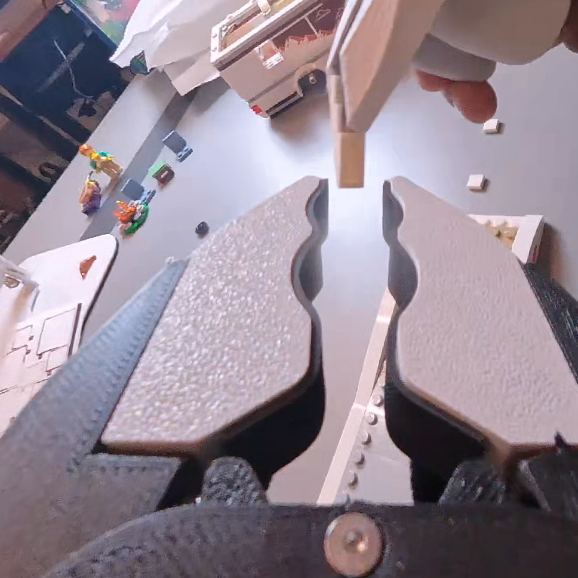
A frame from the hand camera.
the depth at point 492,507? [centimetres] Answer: Around 5.6 cm
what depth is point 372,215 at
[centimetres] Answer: Around 28.0 cm
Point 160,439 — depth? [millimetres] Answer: Around 71 mm
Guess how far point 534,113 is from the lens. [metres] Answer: Around 0.240 m
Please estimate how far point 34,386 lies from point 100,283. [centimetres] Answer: Around 8.5 cm
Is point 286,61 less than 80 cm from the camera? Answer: Yep
